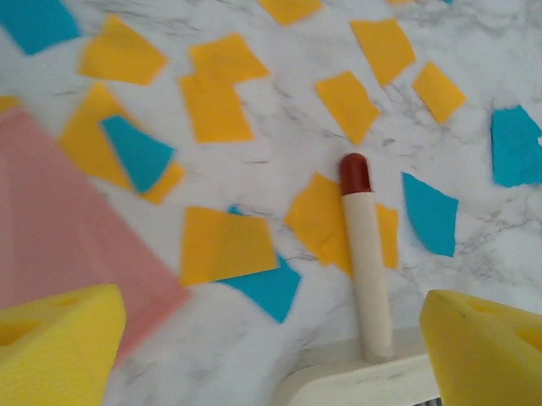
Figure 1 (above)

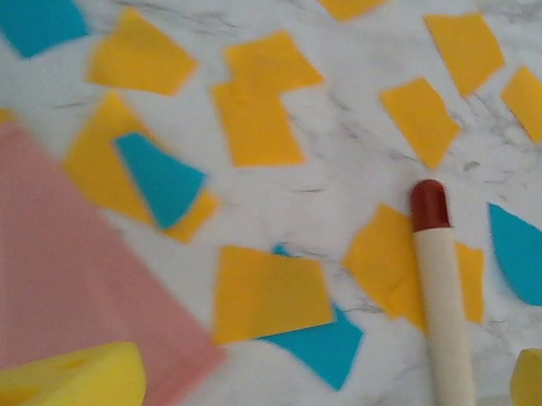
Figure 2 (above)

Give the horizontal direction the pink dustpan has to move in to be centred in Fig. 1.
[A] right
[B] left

A

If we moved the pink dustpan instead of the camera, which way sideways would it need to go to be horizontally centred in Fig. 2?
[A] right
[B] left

A

